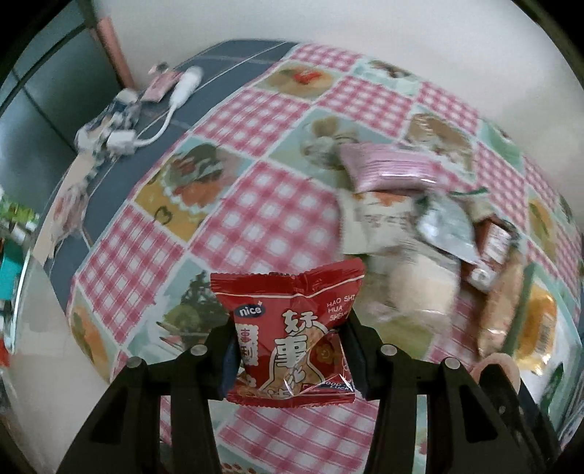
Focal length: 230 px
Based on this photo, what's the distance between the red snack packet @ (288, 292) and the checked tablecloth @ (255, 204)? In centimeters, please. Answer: 14.1 cm
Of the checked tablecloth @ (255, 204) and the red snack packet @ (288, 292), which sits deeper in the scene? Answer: the checked tablecloth
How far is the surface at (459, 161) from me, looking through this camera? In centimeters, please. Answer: 22.7 cm
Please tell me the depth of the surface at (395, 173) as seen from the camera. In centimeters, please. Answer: 18.4 cm
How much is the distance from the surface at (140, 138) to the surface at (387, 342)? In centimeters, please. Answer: 42.8 cm
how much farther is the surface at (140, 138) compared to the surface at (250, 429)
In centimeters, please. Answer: 12.9 cm
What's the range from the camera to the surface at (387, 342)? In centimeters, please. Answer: 16.6 cm
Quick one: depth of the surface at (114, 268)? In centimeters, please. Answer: 19.6 cm
